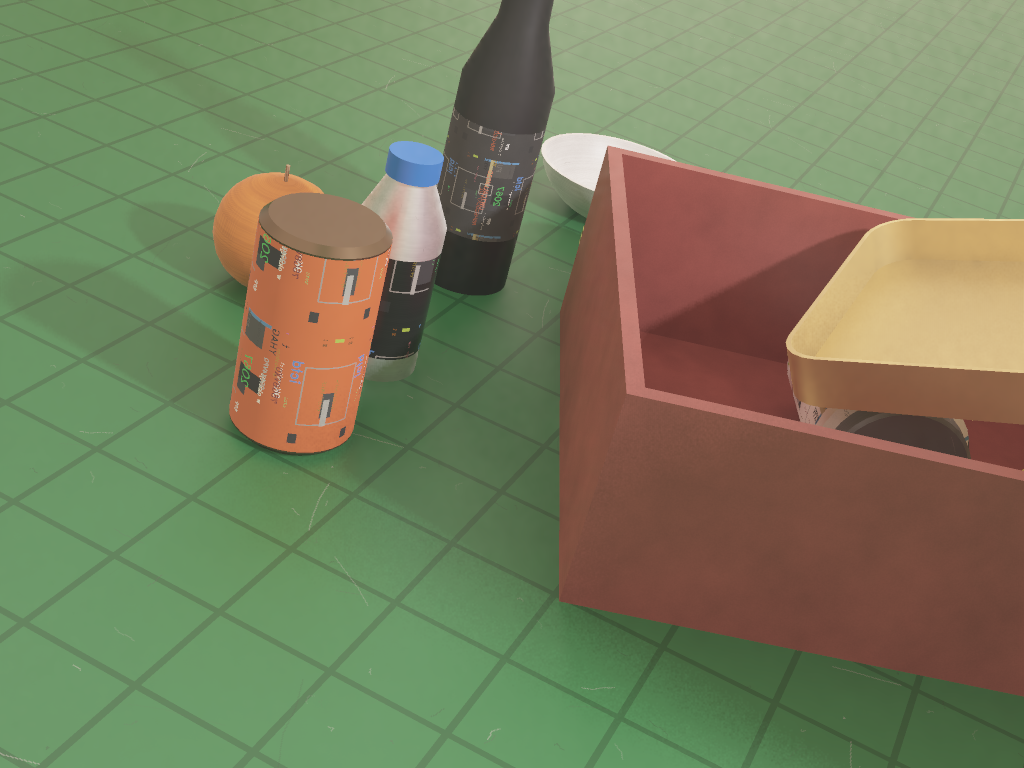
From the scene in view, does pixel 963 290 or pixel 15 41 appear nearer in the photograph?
pixel 963 290

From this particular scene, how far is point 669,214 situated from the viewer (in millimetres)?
877

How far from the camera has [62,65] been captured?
42.59 inches

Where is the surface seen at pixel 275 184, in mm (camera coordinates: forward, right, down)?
(822, -140, -118)

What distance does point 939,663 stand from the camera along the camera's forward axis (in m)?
0.679

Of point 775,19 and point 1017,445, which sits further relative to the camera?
point 775,19

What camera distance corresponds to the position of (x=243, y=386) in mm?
704

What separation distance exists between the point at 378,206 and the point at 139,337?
0.155 m

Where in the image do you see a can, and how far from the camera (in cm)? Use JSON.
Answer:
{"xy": [308, 322], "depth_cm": 67.1}

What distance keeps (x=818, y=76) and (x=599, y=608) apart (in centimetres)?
104.6

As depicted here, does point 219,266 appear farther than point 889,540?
Yes

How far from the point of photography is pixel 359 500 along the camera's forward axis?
2.287 feet

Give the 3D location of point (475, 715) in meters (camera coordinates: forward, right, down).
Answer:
(0.589, -0.015, 0.141)

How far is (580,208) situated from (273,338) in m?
0.414

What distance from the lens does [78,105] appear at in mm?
1025

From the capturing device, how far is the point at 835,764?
0.615 metres

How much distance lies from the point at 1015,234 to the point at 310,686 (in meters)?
0.498

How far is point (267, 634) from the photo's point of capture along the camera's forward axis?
0.601m
